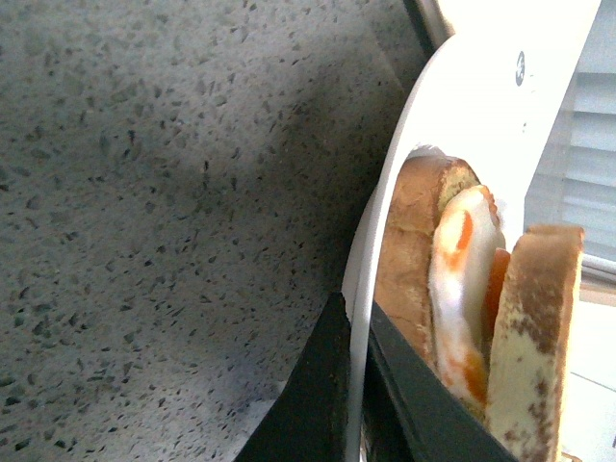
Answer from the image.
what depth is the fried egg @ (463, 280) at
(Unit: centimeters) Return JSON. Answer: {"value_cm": 12.7}
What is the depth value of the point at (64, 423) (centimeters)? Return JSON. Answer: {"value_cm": 7.8}
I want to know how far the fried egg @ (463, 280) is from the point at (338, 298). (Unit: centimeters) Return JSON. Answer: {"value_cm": 5.4}
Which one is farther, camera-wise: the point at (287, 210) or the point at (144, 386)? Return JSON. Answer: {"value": "point at (287, 210)"}
